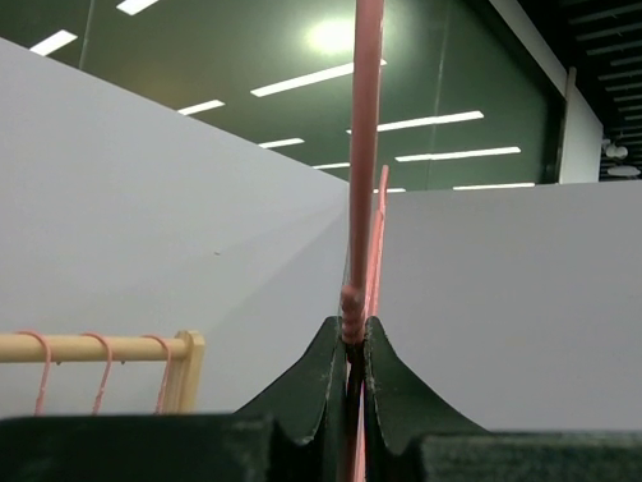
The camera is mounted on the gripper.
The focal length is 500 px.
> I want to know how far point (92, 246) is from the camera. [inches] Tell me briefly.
31.1 in from the camera.
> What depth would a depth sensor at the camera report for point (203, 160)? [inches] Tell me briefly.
That's 36.4 in.
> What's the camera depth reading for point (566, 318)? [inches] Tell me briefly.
Roughly 34.7 in.
